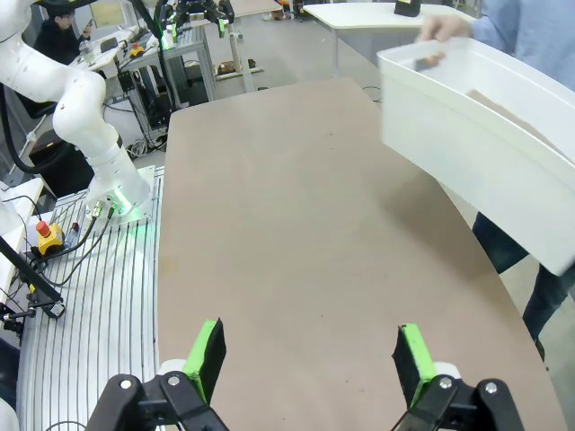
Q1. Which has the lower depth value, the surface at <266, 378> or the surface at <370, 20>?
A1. the surface at <266, 378>

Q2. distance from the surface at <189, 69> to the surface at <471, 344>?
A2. 329.5 centimetres

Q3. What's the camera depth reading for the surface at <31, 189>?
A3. 86.9 centimetres

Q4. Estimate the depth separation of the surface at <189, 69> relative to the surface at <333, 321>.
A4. 240.3 centimetres

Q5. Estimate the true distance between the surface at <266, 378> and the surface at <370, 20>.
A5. 179.7 centimetres

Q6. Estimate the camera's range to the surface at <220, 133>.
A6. 84.3 centimetres

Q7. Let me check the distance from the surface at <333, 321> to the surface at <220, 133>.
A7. 59.6 centimetres

